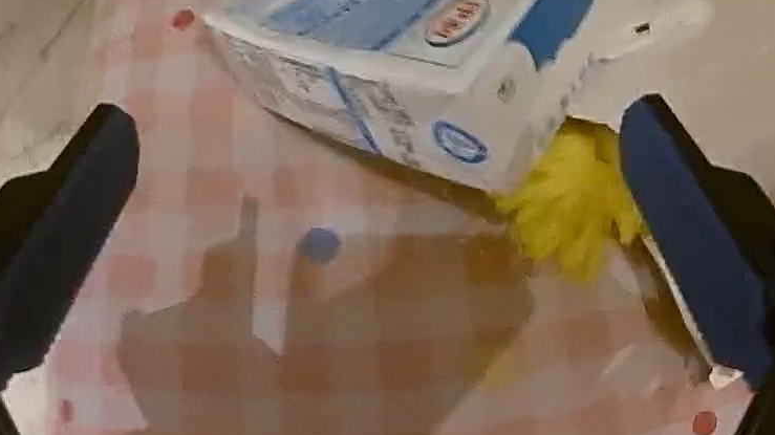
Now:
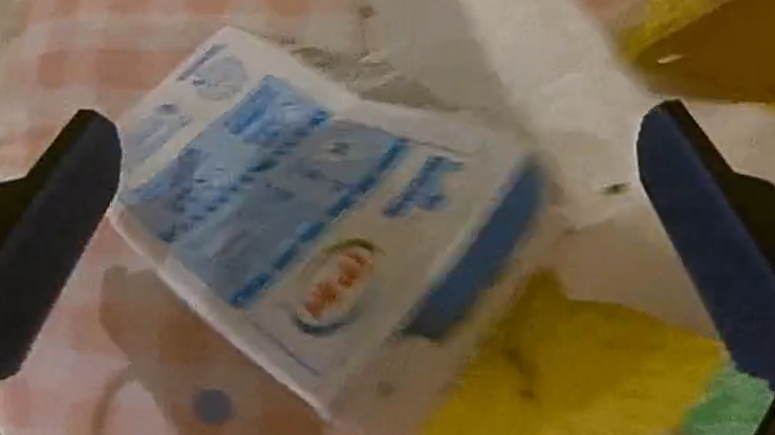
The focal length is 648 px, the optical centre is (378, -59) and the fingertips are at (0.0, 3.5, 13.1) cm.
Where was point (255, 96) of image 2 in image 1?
out of view
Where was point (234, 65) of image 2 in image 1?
out of view
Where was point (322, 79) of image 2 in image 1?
out of view
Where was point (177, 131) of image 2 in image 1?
out of view
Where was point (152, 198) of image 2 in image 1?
[283, 19]
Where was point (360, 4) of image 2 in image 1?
out of view
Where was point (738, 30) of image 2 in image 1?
out of view
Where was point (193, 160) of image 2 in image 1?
out of view
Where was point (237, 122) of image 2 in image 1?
out of view
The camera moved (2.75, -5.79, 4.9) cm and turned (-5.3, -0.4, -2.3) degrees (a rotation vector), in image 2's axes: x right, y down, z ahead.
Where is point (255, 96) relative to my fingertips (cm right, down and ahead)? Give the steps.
In image 1: out of view, so can't triangulate
Estimated depth ≈ 16.1 cm
Right of the camera ≈ -3.2 cm
Down from the camera ≈ 4.0 cm
From the fingertips = (right, down, depth) - fingertips = (-3.2, 4.0, 16.1) - (0.0, 3.5, 13.1) = (-3.2, 0.5, 3.0) cm
Between the fingers? no
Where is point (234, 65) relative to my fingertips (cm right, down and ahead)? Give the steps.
In image 1: out of view, so can't triangulate
Estimated depth ≈ 17.4 cm
Right of the camera ≈ -4.0 cm
Down from the camera ≈ 3.4 cm
From the fingertips = (right, down, depth) - fingertips = (-4.0, 3.4, 17.4) - (0.0, 3.5, 13.1) = (-4.0, -0.1, 4.3) cm
Between the fingers? no
